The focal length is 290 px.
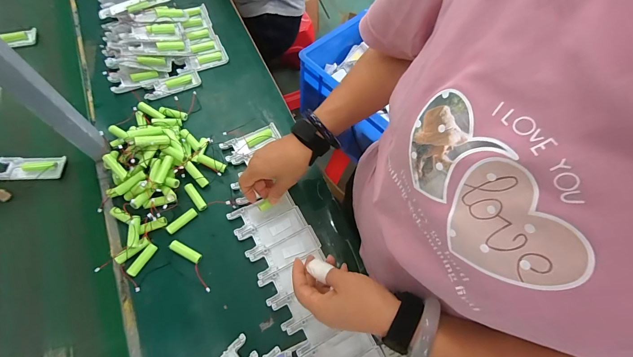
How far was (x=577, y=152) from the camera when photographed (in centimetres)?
14.8

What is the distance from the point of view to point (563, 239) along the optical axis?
0.153 m

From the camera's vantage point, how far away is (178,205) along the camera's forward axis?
468 mm

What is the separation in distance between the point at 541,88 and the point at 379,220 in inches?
7.49

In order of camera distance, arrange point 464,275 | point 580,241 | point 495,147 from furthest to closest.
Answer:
1. point 464,275
2. point 495,147
3. point 580,241

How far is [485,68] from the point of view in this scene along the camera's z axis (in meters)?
0.175

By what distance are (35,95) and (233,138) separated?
261 mm

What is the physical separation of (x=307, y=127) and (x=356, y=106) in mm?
69

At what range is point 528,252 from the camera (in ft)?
0.545

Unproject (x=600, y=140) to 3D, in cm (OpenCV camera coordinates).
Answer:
(13.9, -1.8, 14.2)

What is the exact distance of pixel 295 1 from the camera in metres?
0.902

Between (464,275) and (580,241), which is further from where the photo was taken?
(464,275)

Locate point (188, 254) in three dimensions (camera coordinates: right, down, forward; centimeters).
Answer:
(-19.3, 11.4, 43.9)

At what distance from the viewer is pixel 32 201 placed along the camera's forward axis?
49.3 cm

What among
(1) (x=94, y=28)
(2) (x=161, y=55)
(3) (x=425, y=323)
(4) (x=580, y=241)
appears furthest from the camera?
(1) (x=94, y=28)

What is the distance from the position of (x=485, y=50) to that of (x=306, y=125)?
23.1cm

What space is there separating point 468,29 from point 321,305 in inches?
10.96

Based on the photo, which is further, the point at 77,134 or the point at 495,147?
the point at 77,134

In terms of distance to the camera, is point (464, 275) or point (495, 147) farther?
point (464, 275)

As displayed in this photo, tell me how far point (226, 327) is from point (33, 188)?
418mm

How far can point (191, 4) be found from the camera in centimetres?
68.8

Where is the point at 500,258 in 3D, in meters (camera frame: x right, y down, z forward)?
(0.112, 0.048, 0.177)

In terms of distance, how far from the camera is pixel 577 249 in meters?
0.149
